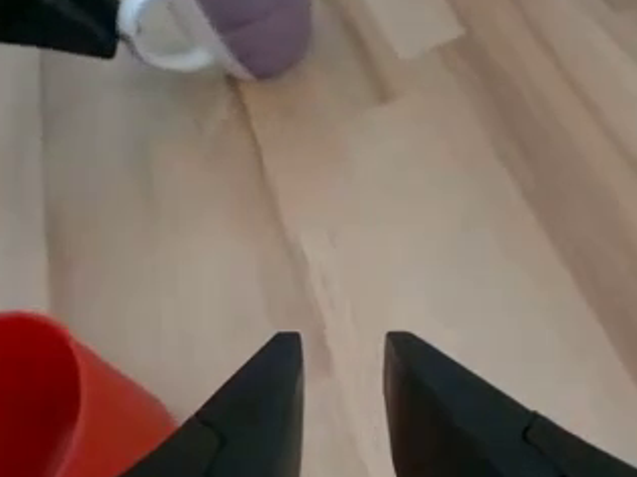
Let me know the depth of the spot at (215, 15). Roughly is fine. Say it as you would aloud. thirty-five centimetres
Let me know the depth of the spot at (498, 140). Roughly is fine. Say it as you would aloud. thirty-four centimetres
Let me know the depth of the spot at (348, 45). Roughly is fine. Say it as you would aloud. forty centimetres
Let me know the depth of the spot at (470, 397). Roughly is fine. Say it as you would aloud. eight centimetres
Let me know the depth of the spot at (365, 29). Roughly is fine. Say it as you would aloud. forty-one centimetres
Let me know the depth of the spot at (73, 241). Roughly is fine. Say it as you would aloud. thirty-eight centimetres
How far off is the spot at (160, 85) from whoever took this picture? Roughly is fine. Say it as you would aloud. forty-three centimetres
